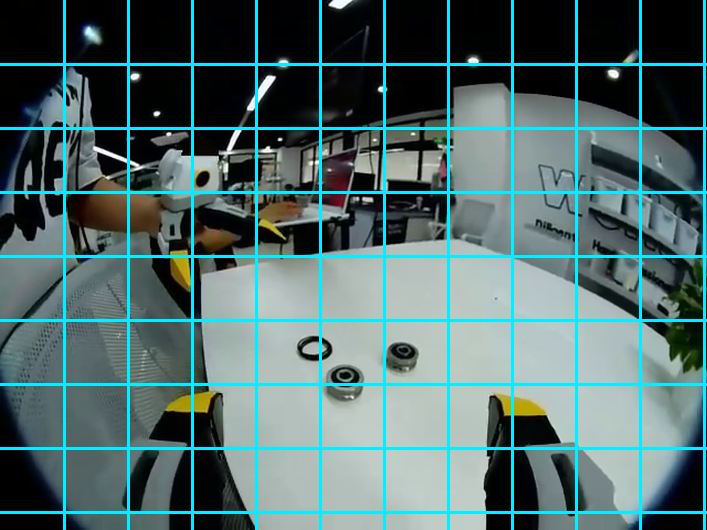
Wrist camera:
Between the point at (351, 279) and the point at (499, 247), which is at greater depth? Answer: the point at (499, 247)
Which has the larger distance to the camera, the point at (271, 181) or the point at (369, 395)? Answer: the point at (271, 181)
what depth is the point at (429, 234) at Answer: around 251 centimetres
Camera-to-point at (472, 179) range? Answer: around 207 centimetres
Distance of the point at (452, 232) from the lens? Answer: around 229 centimetres
